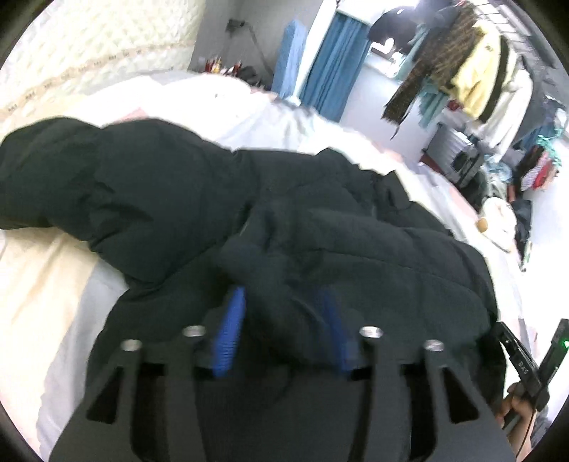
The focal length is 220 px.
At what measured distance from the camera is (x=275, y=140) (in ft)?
1.42

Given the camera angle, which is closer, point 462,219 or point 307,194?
point 307,194

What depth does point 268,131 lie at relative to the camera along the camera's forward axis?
45.0 centimetres

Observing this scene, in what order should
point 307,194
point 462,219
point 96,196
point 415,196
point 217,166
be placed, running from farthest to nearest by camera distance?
point 462,219
point 415,196
point 307,194
point 217,166
point 96,196

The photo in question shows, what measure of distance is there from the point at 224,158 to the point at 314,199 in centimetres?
12.8

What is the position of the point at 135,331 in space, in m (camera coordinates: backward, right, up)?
(-0.133, -0.116, -0.077)

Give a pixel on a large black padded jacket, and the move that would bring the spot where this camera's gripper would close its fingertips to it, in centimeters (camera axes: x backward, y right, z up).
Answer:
(185, 192), offset (-5.2, -8.7, 7.3)

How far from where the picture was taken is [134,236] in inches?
5.77

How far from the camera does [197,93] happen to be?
0.39 meters

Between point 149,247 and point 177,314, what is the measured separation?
0.192ft

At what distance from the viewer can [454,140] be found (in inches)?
51.45

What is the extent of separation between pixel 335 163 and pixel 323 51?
167.7 cm

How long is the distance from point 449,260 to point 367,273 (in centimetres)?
11.1

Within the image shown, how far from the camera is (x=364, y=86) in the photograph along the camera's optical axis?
152.2cm

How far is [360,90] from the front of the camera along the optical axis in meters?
1.56

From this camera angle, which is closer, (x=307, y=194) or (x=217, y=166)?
(x=217, y=166)

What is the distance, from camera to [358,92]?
5.188 feet

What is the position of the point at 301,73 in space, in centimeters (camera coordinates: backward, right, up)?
(-115.8, 12.9, 106.9)
